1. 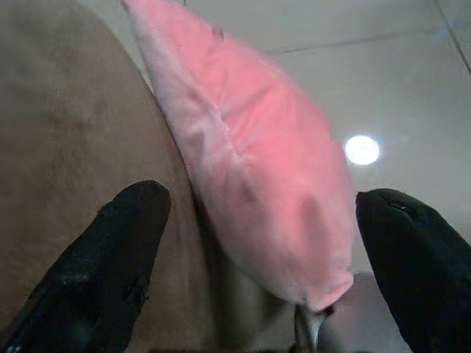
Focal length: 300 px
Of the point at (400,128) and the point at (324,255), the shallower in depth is the point at (324,255).
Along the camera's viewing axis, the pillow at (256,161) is 189 mm out.
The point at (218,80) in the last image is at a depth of 229 mm.
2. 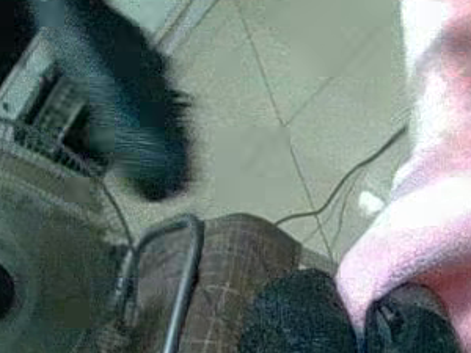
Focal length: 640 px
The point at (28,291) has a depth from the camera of 829 mm.
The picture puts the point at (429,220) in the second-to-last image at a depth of 74 mm.
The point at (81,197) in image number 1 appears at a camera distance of 142 mm.
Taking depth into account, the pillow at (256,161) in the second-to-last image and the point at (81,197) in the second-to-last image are 101 mm apart.
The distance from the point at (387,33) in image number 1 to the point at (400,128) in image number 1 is 217 mm.
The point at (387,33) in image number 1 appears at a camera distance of 604 mm.
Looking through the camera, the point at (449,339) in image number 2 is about 70 mm away.
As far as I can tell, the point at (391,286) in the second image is 81 mm from the camera.
